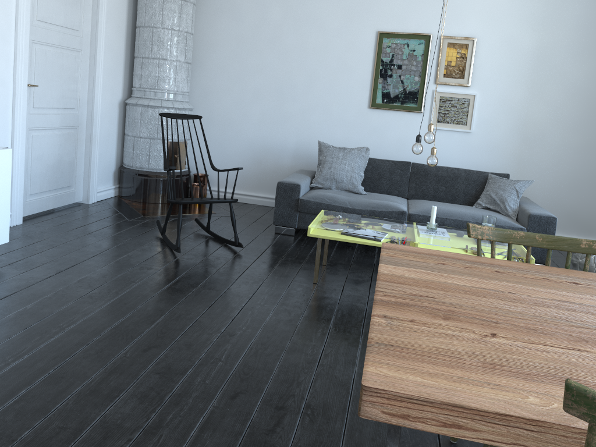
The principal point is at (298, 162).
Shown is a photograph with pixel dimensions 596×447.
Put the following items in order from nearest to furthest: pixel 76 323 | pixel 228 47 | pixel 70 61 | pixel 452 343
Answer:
pixel 452 343, pixel 76 323, pixel 70 61, pixel 228 47

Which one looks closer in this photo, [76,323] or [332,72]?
[76,323]

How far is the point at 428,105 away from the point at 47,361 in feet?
14.1

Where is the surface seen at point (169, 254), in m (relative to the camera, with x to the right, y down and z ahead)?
(-0.95, 0.68, 3.78)

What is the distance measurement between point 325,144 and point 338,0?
62.9 inches

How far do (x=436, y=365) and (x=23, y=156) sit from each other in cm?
400

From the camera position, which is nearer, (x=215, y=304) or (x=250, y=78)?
(x=215, y=304)

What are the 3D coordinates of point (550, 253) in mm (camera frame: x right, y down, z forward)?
(904, 325, 1831)

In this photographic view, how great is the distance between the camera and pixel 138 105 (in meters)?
5.32

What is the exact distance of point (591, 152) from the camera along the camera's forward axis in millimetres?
5134

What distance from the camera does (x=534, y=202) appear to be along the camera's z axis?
5.29 meters

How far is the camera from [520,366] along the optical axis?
3.36 feet

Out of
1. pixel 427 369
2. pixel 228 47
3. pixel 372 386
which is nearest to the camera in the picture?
pixel 372 386

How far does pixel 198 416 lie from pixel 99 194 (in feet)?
12.5

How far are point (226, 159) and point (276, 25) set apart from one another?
5.25ft

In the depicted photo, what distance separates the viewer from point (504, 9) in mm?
5170

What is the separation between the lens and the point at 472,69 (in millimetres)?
5283

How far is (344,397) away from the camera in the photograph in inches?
83.9

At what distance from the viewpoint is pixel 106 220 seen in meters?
4.55

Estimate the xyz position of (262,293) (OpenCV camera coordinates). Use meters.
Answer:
(-0.22, 0.82, 3.20)

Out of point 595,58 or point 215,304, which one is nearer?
point 215,304

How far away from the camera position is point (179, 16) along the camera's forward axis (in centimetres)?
532

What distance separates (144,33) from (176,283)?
10.1 ft
